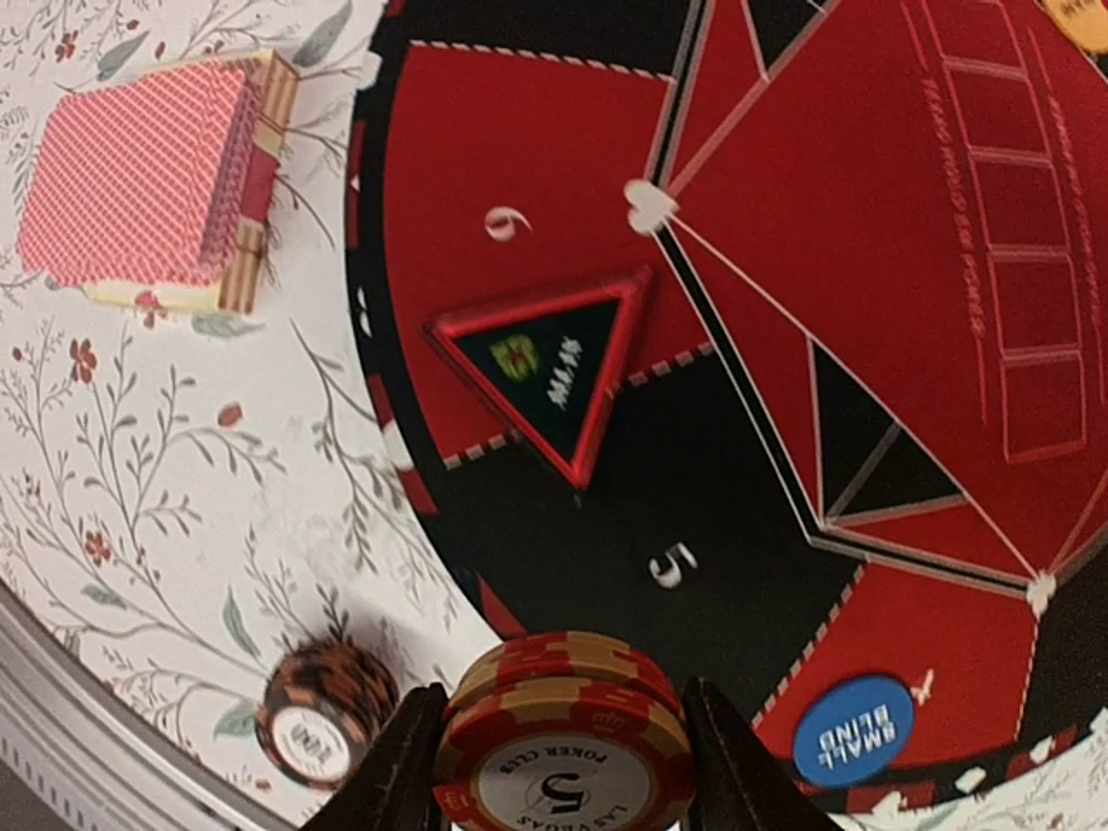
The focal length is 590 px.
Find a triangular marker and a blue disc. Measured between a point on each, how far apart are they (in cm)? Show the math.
Triangular marker: pixel (544, 355), depth: about 16.9 cm
Blue disc: pixel (856, 727), depth: about 17.3 cm
Gap across the image: about 17.1 cm
Depth gap = 17.3 - 16.9 = 0.4 cm
Straight-line distance = sqrt(gap across the image^2 + depth gap^2) = sqrt(17.1^2 + 0.4^2) = 17.1 cm
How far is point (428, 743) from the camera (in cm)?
7.3
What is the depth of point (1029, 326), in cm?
16.4
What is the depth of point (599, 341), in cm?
16.8
